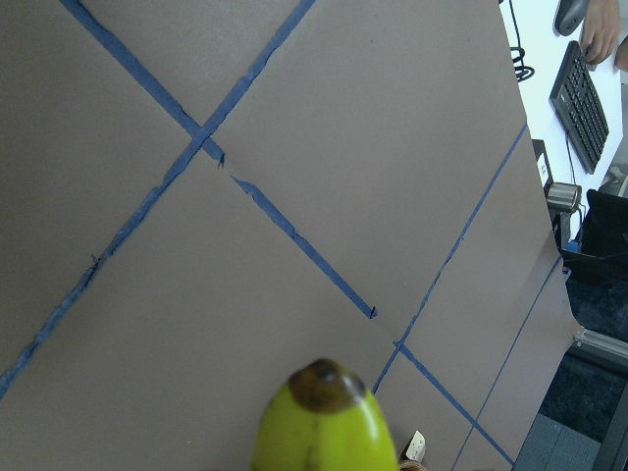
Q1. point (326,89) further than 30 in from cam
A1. No

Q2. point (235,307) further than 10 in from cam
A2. Yes

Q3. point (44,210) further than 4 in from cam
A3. Yes

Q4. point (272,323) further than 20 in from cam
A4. No

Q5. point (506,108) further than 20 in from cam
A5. Yes

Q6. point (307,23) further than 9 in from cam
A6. Yes

